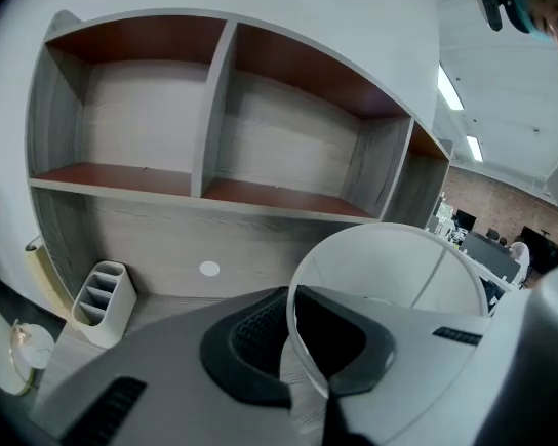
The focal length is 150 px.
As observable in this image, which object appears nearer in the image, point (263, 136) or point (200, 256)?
point (263, 136)

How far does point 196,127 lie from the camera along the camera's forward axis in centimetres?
22.6

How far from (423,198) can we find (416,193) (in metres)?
0.028

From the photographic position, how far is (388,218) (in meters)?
0.477

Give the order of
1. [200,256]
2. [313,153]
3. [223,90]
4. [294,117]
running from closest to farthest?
[223,90] → [294,117] → [313,153] → [200,256]

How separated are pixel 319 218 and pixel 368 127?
0.875 ft

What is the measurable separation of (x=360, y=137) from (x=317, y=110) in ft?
0.416

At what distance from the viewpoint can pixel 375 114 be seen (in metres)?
0.242

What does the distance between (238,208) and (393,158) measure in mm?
287

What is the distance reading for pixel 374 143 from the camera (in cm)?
27.1

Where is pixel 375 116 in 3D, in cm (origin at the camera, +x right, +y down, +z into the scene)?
(20.5, -22.7, 25.1)

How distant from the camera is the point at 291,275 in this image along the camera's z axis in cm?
45.5

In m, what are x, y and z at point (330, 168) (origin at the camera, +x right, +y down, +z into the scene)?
(0.121, -0.127, 0.336)

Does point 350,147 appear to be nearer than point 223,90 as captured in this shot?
No

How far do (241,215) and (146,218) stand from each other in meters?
0.203

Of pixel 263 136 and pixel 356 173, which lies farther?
pixel 356 173

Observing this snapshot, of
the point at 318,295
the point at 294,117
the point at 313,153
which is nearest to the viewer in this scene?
the point at 318,295

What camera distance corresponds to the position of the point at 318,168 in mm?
327

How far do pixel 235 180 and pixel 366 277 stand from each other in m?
0.258

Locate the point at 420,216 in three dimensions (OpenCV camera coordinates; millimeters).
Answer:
(434, -13, 372)

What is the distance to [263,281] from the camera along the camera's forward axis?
0.433 meters

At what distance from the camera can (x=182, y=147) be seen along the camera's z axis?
0.234m

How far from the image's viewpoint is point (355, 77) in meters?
0.150
